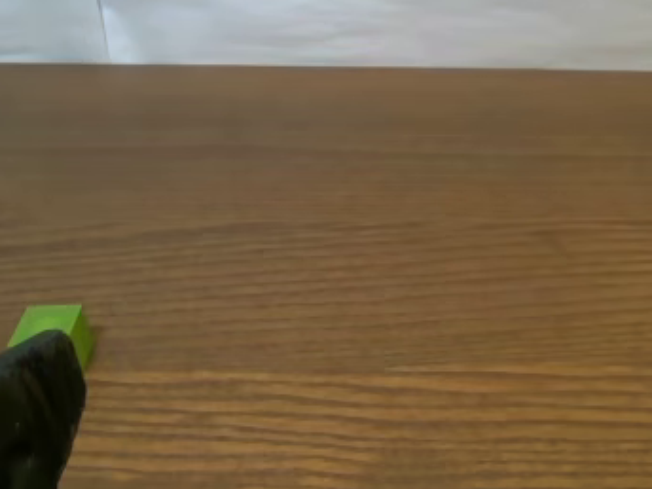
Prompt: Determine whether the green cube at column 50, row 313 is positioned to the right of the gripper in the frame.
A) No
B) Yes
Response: A

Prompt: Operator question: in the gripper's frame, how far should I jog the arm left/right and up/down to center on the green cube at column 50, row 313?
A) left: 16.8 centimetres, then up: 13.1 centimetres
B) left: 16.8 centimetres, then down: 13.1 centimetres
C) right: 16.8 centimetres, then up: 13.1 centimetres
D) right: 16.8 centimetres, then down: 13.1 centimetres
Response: B

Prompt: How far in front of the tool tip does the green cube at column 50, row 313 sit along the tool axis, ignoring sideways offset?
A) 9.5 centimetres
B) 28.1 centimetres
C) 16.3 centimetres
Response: C

